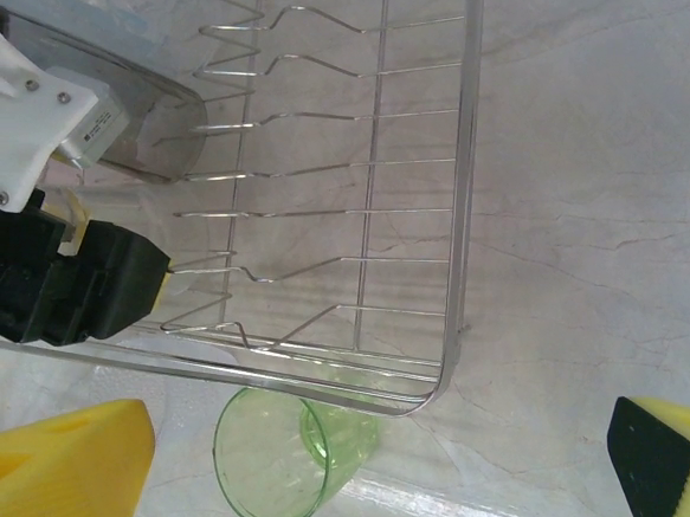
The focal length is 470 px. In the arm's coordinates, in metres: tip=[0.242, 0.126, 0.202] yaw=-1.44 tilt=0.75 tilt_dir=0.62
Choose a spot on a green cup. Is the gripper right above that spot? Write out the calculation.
Green cup: at (288, 452)
Going straight down, the gripper lands at: (514, 365)
Error right in the image ≈ -0.157 m
Error up in the image ≈ -0.061 m
Image right, in the arm's axes = (cos(yaw), sin(yaw)) = (cos(-1.44), sin(-1.44)) = (0.130, -0.991)
Image up, in the arm's axes = (-sin(yaw), cos(yaw)) = (0.991, 0.130)
Move = error right × image right + error up × image up = -0.157 × (0.130, -0.991) + (-0.061) × (0.991, 0.130) = (-0.081, 0.148) m
Target = tip + move = (0.242, 0.126) + (-0.081, 0.148) = (0.161, 0.274) m
Distance to move = √((-0.081)² + 0.148²) = 0.169 m
Lined up (within 0.02 m)? 0.169 ≥ 0.02, so no
